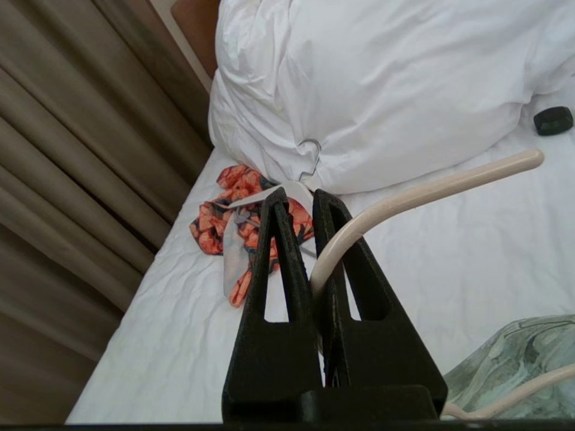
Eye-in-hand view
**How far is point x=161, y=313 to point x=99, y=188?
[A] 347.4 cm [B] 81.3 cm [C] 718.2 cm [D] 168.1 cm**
B

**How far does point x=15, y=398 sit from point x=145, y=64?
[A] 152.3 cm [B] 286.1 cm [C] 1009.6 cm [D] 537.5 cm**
A

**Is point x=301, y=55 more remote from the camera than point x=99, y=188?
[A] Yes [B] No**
B

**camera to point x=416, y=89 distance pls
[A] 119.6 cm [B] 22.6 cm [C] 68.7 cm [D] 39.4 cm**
C

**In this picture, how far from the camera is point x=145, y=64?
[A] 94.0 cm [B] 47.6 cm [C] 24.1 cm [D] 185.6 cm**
D

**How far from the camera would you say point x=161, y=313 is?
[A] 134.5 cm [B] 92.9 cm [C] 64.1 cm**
B

